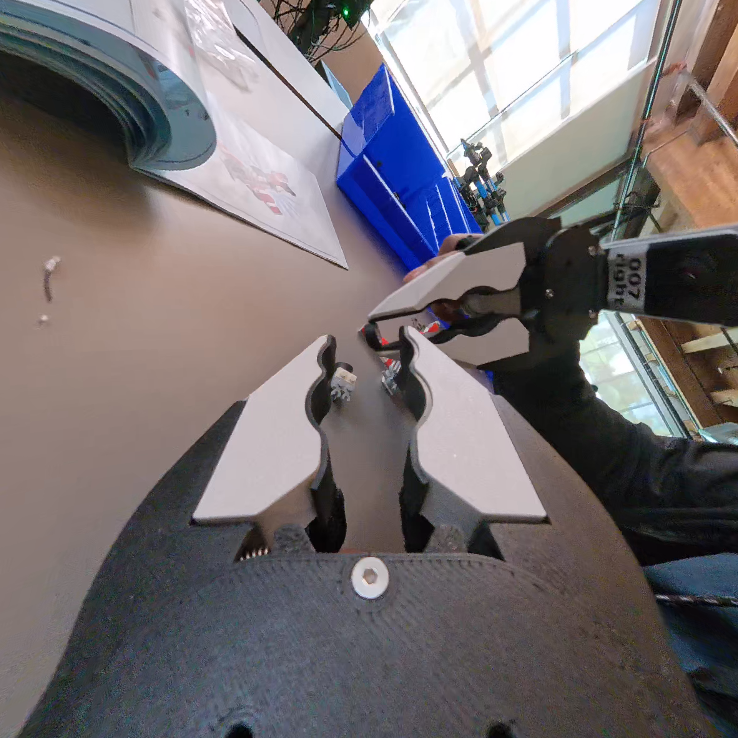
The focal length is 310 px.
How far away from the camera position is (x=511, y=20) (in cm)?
249.6

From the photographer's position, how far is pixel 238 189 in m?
0.23

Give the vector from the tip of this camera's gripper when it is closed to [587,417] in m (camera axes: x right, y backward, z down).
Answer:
(0.216, -0.154, 0.064)

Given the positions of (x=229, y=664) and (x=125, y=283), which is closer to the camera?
(x=229, y=664)

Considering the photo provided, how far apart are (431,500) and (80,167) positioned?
21.1 centimetres

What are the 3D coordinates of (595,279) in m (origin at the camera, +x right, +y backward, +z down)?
(0.149, -0.204, -0.059)

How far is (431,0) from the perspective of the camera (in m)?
2.22

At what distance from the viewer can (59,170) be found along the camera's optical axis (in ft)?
0.46

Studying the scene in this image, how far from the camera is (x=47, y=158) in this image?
0.14 metres

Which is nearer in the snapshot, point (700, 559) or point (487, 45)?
point (700, 559)

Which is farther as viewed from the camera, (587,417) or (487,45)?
(487,45)

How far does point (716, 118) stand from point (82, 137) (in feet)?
16.02

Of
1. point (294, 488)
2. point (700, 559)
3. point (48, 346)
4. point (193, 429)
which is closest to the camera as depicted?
point (294, 488)

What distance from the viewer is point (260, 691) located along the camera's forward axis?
4.0cm

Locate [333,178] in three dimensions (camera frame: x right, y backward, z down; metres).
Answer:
(-0.047, -0.408, -0.250)

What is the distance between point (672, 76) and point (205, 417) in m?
5.77

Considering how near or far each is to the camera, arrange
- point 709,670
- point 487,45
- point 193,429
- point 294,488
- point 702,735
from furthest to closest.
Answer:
point 487,45 > point 709,670 > point 193,429 > point 294,488 > point 702,735

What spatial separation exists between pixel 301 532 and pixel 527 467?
0.172 ft

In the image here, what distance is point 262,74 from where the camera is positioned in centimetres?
35.9

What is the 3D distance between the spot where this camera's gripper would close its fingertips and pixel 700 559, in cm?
32.6

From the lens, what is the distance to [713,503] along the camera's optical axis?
0.872ft

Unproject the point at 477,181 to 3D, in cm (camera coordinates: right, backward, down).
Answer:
(77.6, -220.5, -133.7)

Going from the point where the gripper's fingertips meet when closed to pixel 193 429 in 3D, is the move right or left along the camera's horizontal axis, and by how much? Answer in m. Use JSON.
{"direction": "left", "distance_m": 0.080}

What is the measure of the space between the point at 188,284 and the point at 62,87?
11.2 cm

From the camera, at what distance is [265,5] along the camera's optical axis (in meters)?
1.65

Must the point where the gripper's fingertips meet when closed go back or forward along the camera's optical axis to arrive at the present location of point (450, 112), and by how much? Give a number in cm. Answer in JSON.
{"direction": "forward", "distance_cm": 290.9}

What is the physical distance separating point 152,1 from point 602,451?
1.478ft
